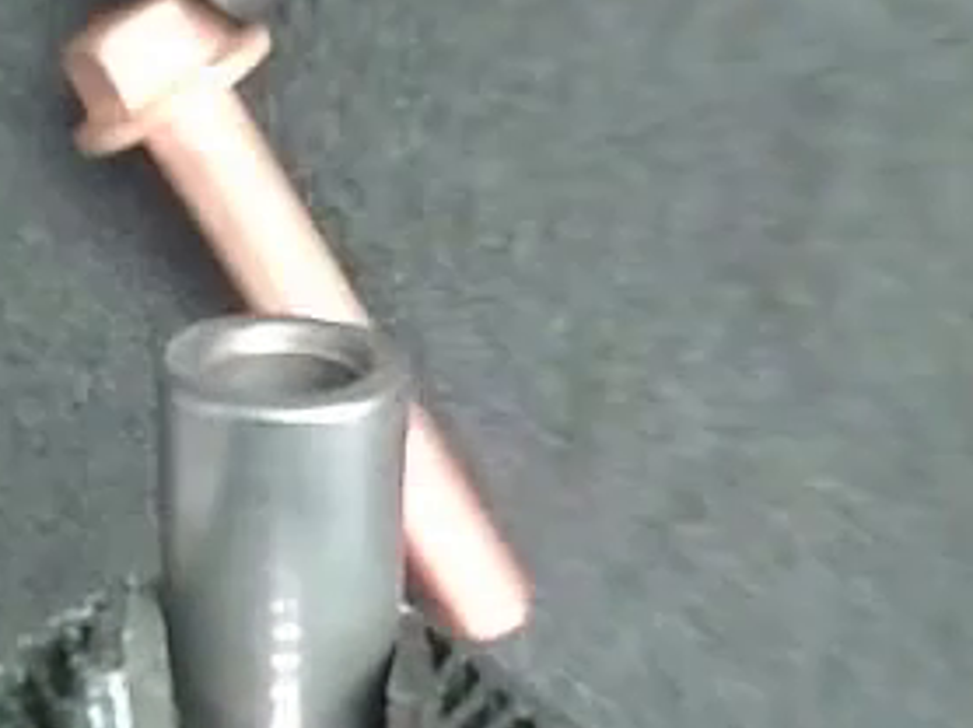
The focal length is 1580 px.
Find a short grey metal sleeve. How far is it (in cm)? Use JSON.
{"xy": [285, 411], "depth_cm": 11.4}
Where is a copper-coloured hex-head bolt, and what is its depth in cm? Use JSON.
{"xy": [152, 64], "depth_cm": 15.9}
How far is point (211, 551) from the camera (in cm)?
12.0
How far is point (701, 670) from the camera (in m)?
0.192
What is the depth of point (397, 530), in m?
0.124
